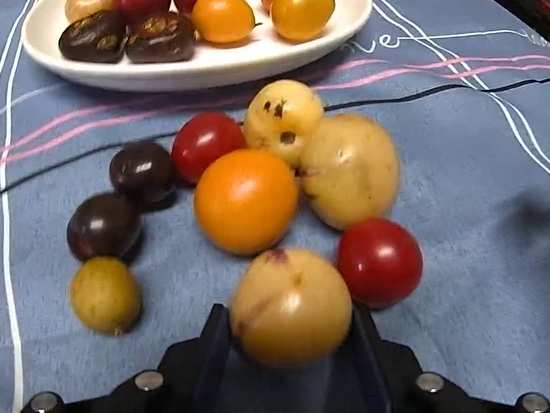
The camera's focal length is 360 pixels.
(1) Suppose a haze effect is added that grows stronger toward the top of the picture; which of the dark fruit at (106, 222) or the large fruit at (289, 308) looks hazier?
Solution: the dark fruit
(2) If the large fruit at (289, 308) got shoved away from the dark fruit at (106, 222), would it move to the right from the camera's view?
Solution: yes
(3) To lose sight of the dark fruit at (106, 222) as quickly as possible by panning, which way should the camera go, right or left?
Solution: right
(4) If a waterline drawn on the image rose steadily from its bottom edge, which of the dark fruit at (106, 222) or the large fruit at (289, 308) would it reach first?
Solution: the large fruit
